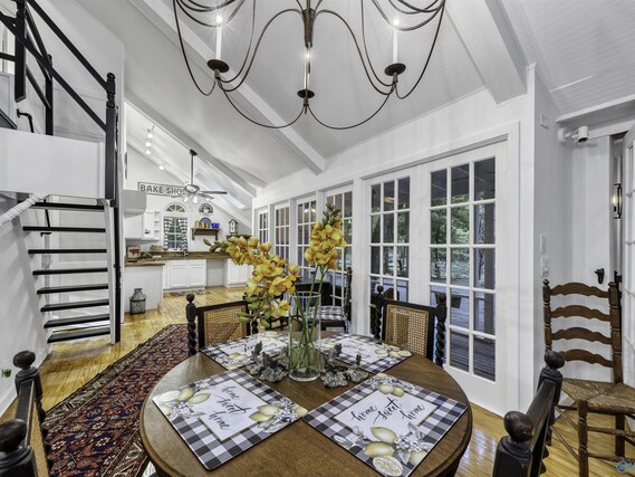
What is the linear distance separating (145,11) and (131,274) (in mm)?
3725

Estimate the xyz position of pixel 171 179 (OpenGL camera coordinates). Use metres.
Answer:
(-3.92, 1.58, -7.63)

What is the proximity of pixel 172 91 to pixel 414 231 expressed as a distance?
3593 millimetres

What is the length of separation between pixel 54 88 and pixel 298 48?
3.22 metres

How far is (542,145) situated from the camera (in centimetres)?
197

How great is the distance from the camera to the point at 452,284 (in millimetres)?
2351

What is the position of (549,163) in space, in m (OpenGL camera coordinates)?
(1.54, 0.50, -2.03)

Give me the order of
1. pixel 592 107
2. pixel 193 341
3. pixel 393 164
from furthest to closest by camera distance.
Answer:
pixel 393 164
pixel 592 107
pixel 193 341

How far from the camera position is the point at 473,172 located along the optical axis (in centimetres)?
224

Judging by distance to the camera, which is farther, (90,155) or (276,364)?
(90,155)

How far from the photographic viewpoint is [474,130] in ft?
7.08

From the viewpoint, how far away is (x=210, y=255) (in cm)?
707

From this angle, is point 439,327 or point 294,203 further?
point 294,203

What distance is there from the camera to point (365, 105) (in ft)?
8.87

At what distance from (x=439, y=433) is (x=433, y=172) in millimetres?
2088

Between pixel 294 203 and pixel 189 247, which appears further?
pixel 189 247

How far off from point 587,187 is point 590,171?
111mm

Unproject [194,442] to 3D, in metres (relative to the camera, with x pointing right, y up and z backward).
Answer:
(-0.33, -0.54, -0.76)

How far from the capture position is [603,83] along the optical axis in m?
1.84

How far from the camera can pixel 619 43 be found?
1666 mm

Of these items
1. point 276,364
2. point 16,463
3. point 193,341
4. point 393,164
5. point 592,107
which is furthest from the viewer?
point 393,164

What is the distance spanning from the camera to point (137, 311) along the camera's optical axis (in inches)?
182

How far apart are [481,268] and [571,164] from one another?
1.02m
